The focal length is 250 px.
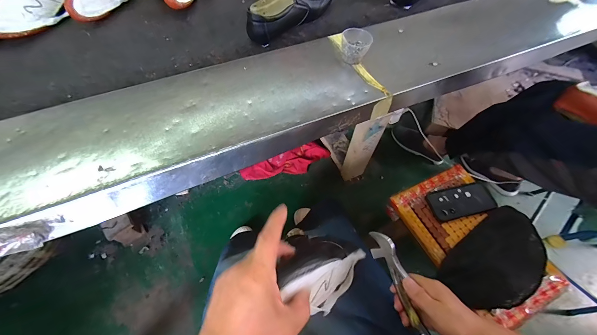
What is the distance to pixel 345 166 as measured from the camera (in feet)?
3.730

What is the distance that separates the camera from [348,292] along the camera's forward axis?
46.2 cm

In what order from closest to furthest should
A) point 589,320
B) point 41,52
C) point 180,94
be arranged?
point 180,94
point 41,52
point 589,320

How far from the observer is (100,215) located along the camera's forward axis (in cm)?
41.1

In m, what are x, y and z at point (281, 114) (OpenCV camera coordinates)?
(-0.033, -0.102, 0.486)

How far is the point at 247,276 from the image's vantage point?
0.796 feet

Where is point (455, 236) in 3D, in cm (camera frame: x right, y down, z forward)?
(37.9, 16.7, 61.5)

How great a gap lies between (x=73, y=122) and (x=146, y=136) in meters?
0.143

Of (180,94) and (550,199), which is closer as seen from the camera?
(180,94)

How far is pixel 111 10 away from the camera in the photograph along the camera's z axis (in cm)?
69.0

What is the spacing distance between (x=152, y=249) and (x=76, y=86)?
71.0 cm

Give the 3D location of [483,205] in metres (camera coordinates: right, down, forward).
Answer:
(0.475, 0.097, 0.654)

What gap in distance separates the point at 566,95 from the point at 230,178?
4.009 feet

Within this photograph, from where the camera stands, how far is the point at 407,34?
2.084ft

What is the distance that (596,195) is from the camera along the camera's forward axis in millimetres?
687

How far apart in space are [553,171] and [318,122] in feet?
2.521

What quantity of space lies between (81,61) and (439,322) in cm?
89.9

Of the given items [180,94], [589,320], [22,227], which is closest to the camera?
[22,227]

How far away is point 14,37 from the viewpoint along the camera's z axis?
63.3 centimetres

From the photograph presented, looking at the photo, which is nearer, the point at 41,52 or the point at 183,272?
the point at 41,52

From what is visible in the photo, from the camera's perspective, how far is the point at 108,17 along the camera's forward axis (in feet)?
2.321

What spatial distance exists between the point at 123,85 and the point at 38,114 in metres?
0.160

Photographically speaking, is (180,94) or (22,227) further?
(180,94)
